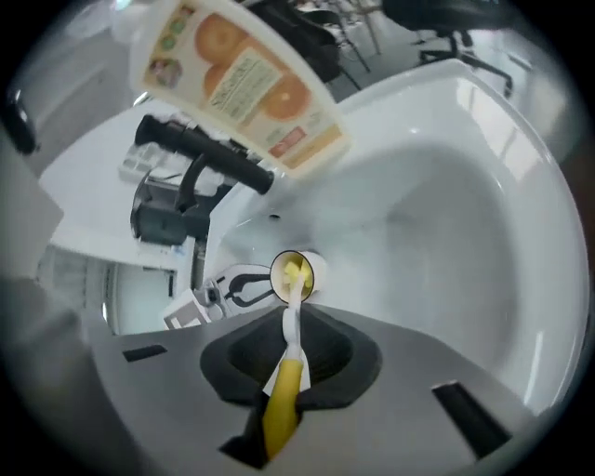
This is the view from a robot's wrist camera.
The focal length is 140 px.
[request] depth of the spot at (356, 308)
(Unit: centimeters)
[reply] About 20.3 centimeters.
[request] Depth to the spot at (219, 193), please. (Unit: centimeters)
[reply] I'd say 143.9 centimeters.
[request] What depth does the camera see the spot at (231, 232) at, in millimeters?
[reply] About 338 millimeters.
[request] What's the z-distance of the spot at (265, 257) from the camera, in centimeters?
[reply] I'd say 36.5 centimeters.
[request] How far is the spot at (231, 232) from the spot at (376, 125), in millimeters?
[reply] Somewhere around 356 millimeters.
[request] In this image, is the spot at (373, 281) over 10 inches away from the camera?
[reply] No
